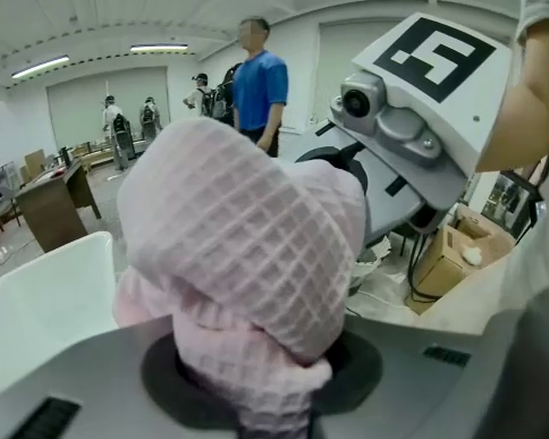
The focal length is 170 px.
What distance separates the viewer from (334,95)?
239.2 centimetres

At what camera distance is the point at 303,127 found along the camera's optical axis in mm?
2915

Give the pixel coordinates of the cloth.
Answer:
(243, 270)

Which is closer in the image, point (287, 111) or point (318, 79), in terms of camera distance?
point (318, 79)

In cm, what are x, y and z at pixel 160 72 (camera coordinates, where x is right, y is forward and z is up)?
(-340.7, 359.5, 465.0)

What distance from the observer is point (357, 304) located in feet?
3.379

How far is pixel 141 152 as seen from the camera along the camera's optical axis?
161.70 inches

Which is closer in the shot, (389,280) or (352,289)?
(352,289)

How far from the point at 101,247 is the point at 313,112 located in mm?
3336

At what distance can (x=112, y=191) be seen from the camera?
2.187 meters

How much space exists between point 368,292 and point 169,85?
6.798 meters

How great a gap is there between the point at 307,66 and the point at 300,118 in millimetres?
944

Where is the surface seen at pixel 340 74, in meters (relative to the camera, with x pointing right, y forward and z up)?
(1.106, 2.166, 2.283)

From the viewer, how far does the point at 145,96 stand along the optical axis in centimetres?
368.7

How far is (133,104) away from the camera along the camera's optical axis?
11.571 feet

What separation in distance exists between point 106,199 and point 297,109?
144.39 inches

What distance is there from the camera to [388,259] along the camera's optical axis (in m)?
1.448
